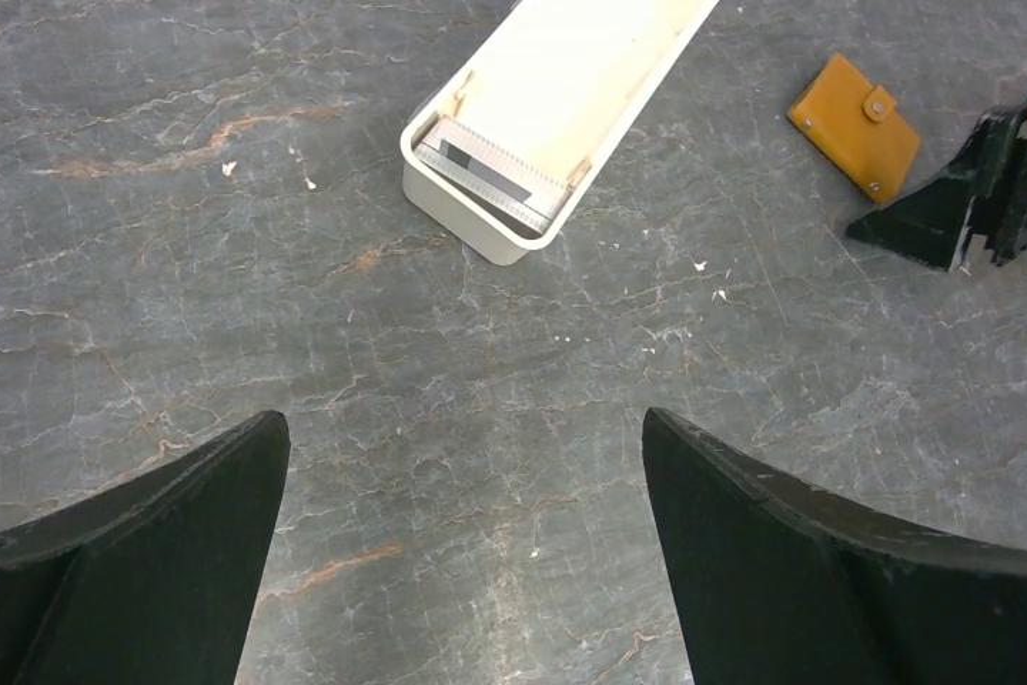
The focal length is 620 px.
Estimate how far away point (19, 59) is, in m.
0.345
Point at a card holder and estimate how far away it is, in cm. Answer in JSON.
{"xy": [845, 114], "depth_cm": 47.9}
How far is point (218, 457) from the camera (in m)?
0.108
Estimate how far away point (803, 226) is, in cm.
46.4
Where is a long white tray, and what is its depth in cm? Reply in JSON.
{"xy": [555, 84], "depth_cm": 42.4}
